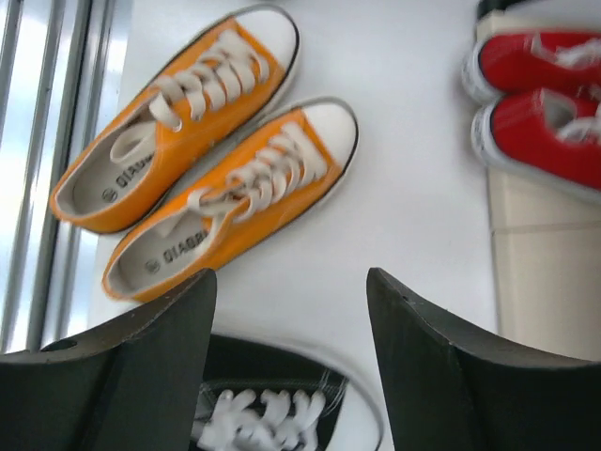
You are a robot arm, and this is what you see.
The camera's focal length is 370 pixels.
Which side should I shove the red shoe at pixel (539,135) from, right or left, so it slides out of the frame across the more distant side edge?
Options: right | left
right
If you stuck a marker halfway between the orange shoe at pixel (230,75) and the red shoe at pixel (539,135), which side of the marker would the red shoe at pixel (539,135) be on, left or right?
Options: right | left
right
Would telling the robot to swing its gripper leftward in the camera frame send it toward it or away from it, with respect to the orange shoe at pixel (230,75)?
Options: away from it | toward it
toward it
